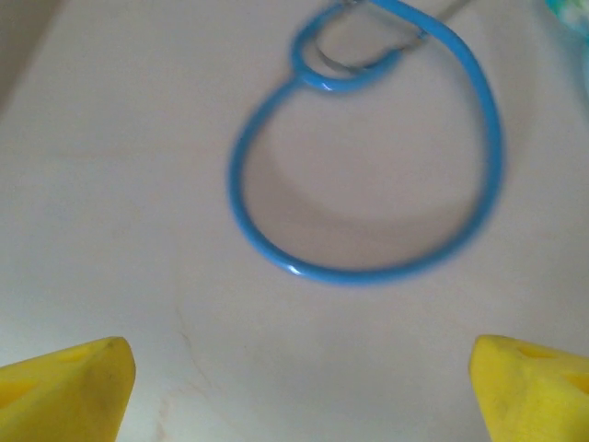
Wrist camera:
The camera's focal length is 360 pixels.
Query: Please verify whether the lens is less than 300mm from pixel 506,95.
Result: Yes.
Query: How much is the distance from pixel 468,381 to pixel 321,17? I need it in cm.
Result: 24.0cm.
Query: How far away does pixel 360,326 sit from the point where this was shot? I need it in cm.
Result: 19.2cm.
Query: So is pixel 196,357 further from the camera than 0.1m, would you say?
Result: Yes.
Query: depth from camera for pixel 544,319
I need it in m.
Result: 0.182m.
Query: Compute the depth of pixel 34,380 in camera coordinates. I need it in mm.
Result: 71mm.
